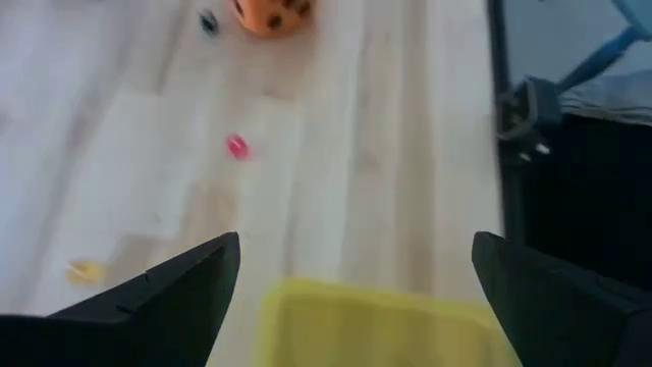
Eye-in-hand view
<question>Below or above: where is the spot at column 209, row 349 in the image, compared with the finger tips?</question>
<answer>In the image, the spot at column 209, row 349 is below the finger tips.</answer>
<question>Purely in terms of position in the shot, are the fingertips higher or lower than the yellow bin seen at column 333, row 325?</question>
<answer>The fingertips are higher in the shot.</answer>
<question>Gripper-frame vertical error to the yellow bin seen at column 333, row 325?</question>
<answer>The gripper should go 13.3 centimetres down.</answer>
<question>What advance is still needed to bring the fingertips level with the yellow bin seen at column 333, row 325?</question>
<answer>The yellow bin seen at column 333, row 325 is 10.6 centimetres ahead.</answer>
